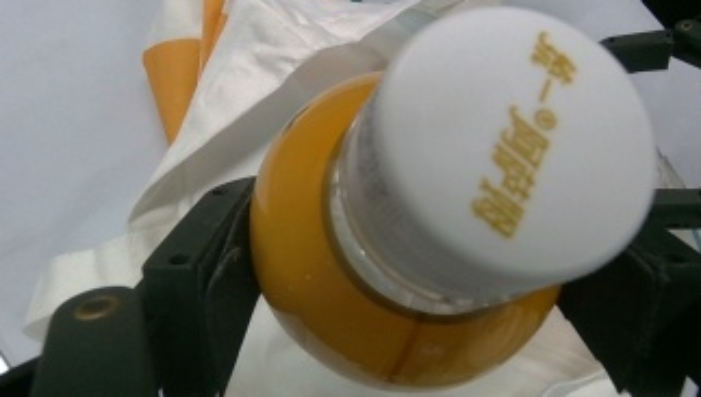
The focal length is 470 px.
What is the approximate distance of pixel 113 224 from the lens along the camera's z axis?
258 millimetres

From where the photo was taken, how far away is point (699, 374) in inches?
2.74

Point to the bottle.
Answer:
(409, 287)

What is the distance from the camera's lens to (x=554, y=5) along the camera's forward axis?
37.8 centimetres

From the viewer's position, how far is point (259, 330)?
0.249 meters

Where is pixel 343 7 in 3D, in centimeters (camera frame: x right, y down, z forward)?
(-0.3, -9.6, 23.1)

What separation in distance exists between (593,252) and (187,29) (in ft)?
0.784

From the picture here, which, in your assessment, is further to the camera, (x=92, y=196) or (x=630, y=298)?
(x=92, y=196)

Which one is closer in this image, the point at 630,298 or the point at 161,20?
the point at 630,298

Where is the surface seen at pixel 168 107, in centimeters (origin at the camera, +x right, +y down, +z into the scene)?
(-9.7, -4.9, 24.9)

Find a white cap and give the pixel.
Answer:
(517,142)

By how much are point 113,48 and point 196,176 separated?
0.125 meters

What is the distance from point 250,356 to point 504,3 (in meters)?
0.319

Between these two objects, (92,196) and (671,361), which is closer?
(671,361)

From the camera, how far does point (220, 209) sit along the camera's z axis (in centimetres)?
8.6

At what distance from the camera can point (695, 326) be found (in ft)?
0.232

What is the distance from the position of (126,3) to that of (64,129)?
0.292 ft

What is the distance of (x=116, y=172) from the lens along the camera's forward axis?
0.265m

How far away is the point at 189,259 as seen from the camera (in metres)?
0.070
